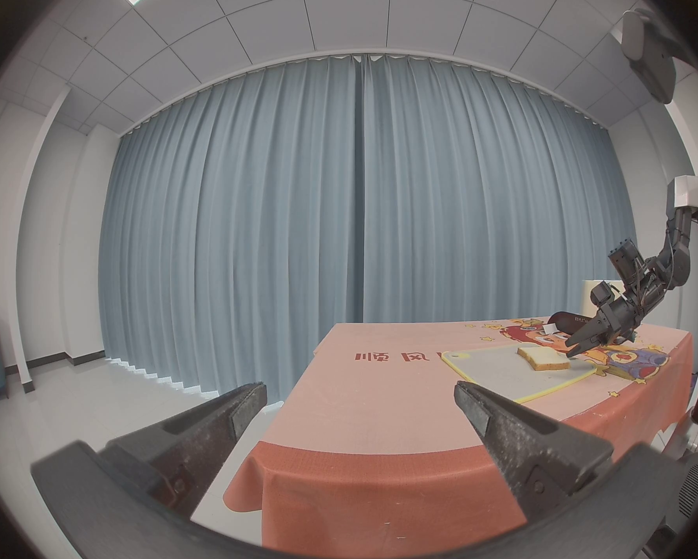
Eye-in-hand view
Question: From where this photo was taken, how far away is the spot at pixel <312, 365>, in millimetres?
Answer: It's about 346 mm away.

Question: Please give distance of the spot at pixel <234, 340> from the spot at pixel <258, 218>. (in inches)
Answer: 32.1 in

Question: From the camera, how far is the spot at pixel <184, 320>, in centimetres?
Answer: Around 128.5 cm.

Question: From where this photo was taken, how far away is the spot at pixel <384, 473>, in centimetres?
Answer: Its depth is about 12.0 cm.

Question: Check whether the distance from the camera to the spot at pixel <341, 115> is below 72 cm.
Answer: no

